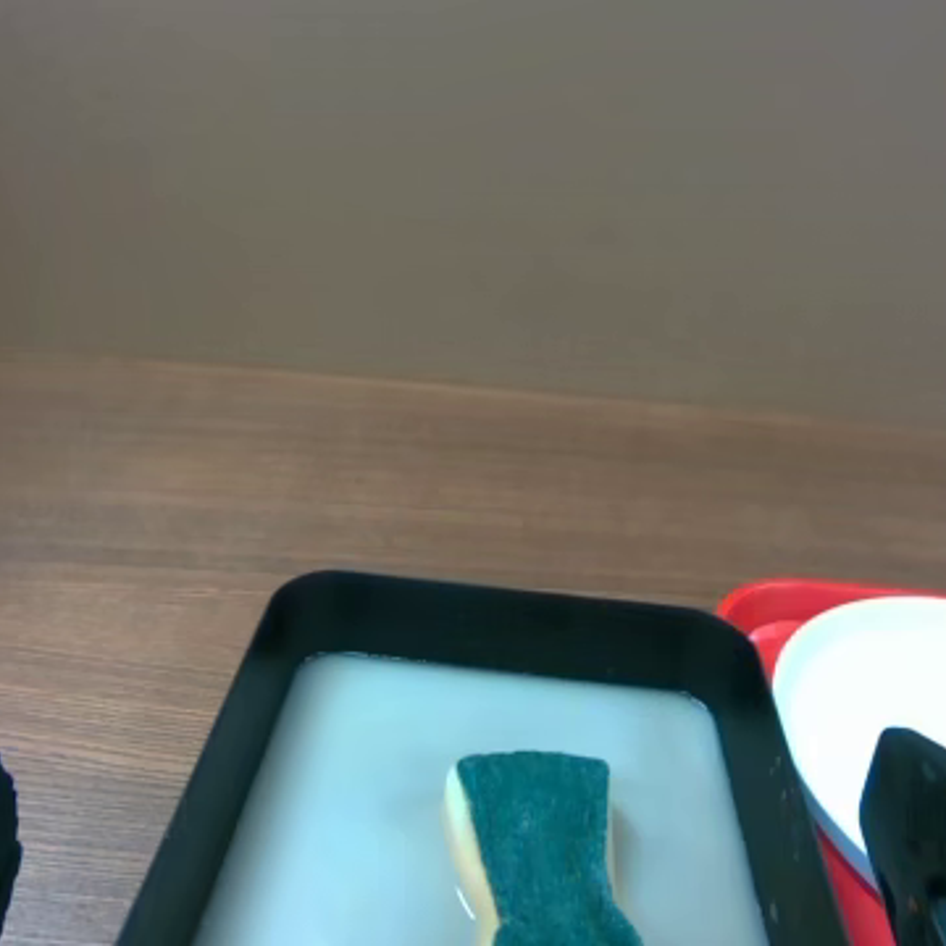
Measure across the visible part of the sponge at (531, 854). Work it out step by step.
Physical span ~ 4.6 cm
Edge pixels: (459, 868), (611, 840)
Span in pixels = sqrt((611 - 459)**2 + (868 - 840)**2) = 155 px
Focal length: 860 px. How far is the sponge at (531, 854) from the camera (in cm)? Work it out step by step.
Depth = focal length * physical span / span in pixels = 860 * 4.6 / 155 = 25.5 cm
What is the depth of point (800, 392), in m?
0.596
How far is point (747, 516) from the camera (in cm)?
47.7
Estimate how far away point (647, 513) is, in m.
0.475
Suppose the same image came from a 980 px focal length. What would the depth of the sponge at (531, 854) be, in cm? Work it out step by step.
Depth = focal length * physical span / span in pixels = 980 * 4.6 / 155 = 29.1 cm
